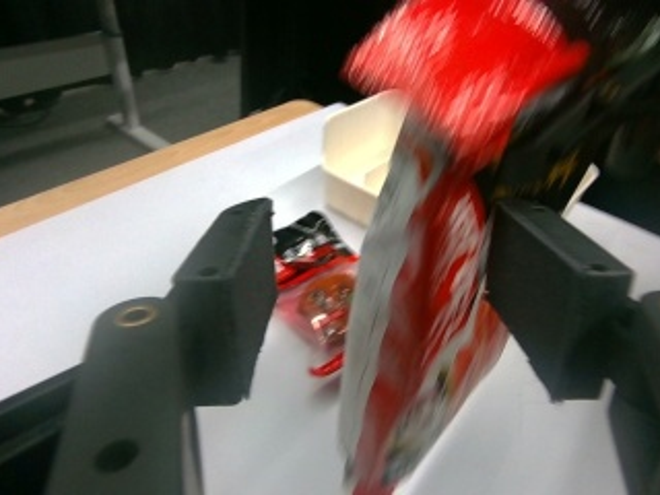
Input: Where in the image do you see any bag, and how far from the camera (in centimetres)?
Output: x=434, y=287, 13.4 cm
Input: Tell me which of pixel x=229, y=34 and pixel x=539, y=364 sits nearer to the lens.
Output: pixel x=539, y=364
